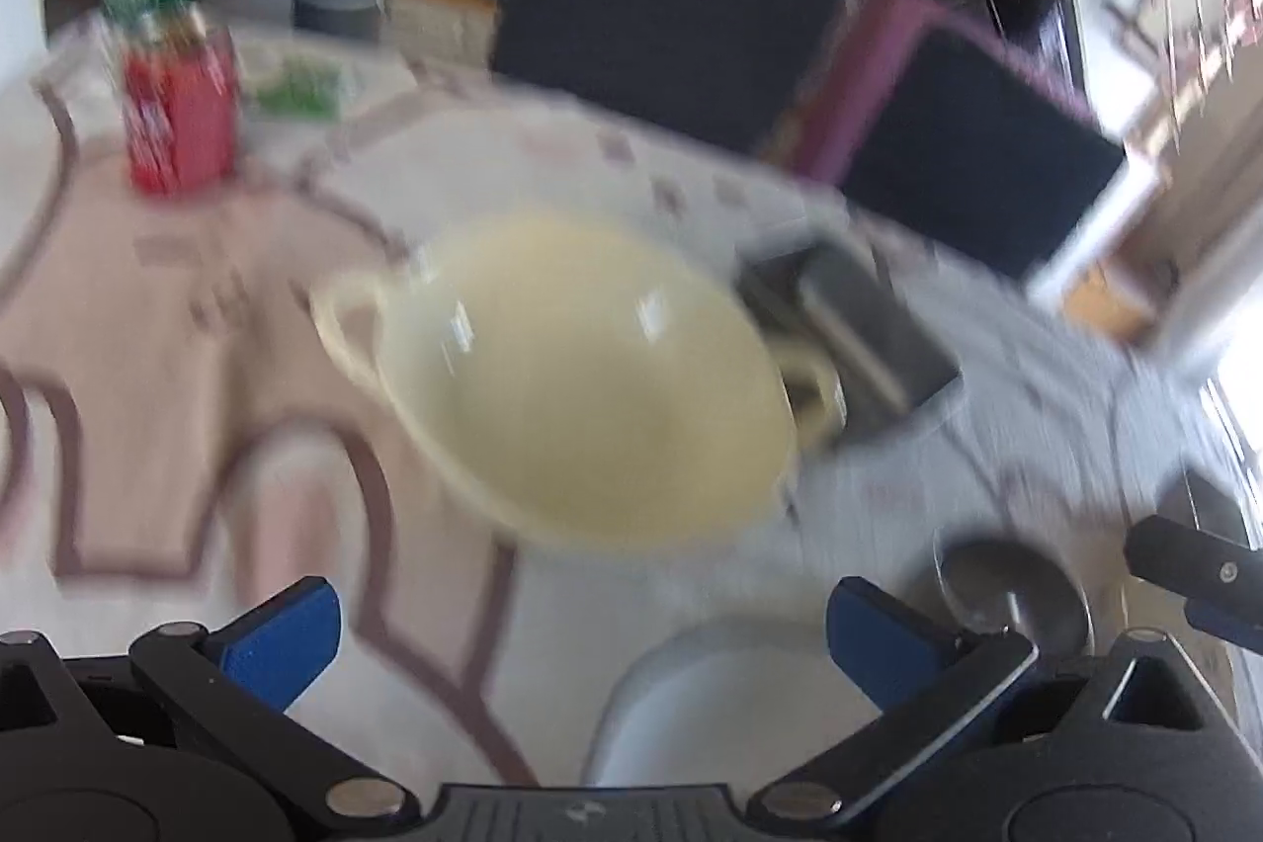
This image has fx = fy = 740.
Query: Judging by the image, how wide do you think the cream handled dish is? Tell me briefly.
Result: The width of the cream handled dish is 183 millimetres.
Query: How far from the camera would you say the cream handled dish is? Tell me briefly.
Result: Measured from the camera, the cream handled dish is 367 millimetres away.
